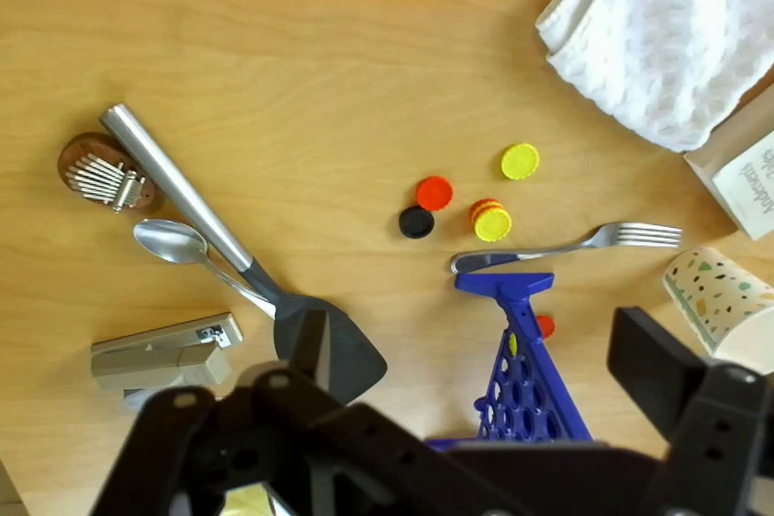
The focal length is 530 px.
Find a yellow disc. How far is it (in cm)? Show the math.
Location: (519, 158)
Edge pixels: (501, 161), (539, 161)
Span in pixels = 539 - 501 = 38 px
Real span: about 3.3 cm
Depth = focal length * real span / span in pixels = 530 * 3.3 / 38 = 46.0 cm
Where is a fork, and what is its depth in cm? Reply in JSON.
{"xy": [618, 233], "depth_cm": 51.1}
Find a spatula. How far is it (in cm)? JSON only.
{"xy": [357, 360], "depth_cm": 52.3}
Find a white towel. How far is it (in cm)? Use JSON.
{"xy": [666, 58], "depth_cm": 39.0}
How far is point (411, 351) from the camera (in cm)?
56.9
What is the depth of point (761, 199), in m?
0.470
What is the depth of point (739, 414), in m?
0.095
